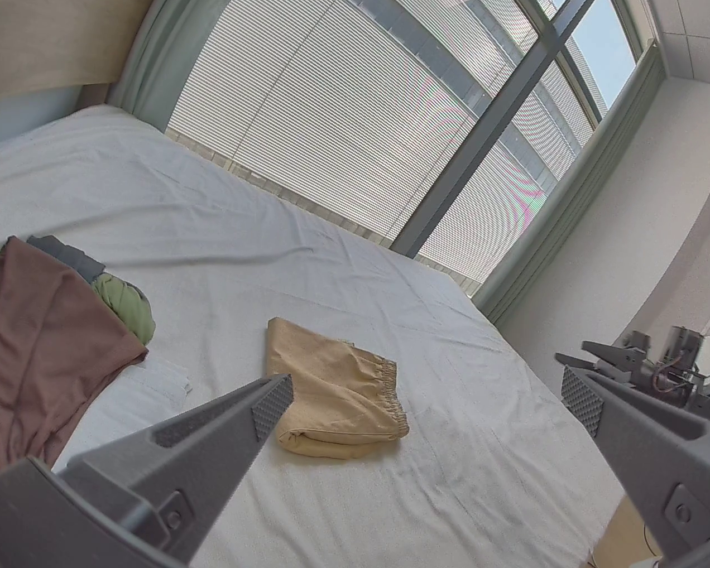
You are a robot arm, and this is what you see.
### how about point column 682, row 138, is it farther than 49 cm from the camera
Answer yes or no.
yes

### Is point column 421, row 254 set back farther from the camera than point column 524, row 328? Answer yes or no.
no

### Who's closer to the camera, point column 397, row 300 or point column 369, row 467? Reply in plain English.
Pretty sure it's point column 369, row 467.

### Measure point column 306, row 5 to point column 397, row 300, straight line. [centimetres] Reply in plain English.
Just about 126.5 cm.

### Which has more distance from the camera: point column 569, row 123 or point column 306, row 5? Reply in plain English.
My answer is point column 569, row 123.

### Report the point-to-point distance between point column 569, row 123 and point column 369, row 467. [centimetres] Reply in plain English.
Just about 221.0 cm.

